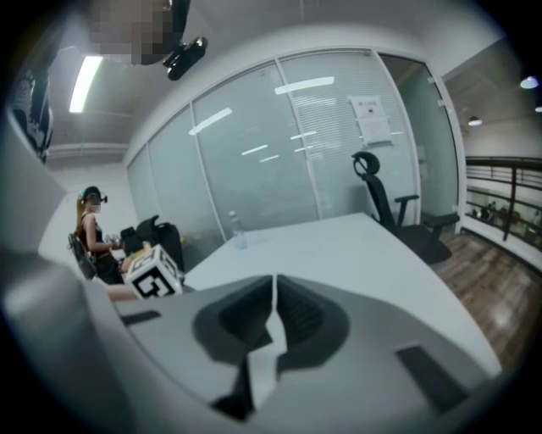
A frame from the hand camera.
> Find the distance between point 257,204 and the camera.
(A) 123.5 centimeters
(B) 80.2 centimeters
(A)
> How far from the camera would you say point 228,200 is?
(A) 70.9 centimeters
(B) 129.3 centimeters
(B)
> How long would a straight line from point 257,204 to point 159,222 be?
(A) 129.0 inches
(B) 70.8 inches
(B)
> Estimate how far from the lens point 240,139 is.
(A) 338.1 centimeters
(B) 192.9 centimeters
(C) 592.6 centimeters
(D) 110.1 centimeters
(D)
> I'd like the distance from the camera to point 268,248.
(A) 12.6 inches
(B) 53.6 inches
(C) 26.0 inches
(C)
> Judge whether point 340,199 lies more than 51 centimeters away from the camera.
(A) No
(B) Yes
(B)
